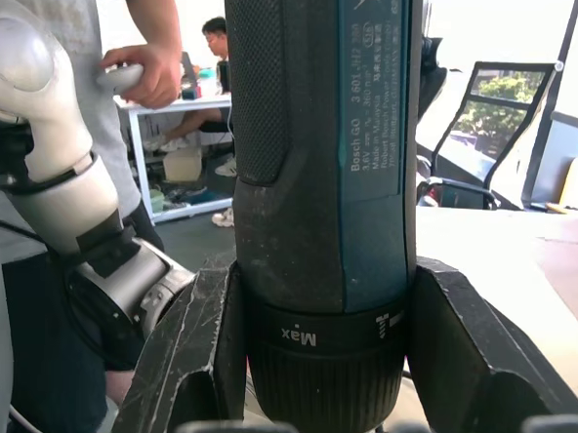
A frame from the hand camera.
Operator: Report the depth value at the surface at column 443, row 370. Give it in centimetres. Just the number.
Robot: 6.8
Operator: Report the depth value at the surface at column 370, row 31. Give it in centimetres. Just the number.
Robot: 6.0
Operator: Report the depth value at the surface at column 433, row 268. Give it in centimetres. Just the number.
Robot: 7.9
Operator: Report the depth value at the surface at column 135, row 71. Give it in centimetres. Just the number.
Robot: 52.6
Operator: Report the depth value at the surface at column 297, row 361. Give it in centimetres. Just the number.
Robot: 7.8
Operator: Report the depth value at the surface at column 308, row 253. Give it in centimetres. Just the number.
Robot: 7.0
